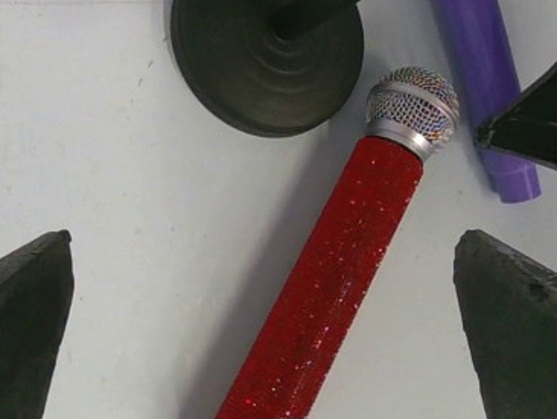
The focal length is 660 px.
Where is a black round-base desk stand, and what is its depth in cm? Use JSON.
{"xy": [268, 40], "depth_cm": 33.7}
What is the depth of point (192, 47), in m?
0.32
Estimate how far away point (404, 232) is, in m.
0.38
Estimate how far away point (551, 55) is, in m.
0.46
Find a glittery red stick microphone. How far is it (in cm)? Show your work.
Position in the image: (329, 284)
Opposite edges: (295, 264), (363, 298)
Apparent size = √((363 − 295)² + (298 − 264)²) = 76 px
Actual size ≈ 3.7 cm
Depth = focal length × actual size ÷ apparent size = 660 × 3.7 ÷ 76 = 32.1 cm
